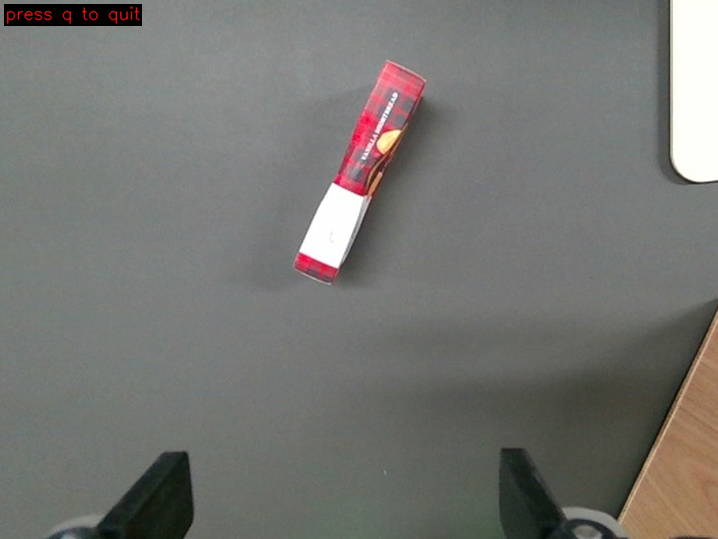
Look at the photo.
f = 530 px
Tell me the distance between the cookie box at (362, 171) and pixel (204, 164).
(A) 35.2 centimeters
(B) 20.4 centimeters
B
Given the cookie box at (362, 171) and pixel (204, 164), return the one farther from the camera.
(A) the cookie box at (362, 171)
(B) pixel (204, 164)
B
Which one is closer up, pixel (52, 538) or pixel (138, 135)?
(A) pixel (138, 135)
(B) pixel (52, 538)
B
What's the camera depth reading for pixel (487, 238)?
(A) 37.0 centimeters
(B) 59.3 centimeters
B
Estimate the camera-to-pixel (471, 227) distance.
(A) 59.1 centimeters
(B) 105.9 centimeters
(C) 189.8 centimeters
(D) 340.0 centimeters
A
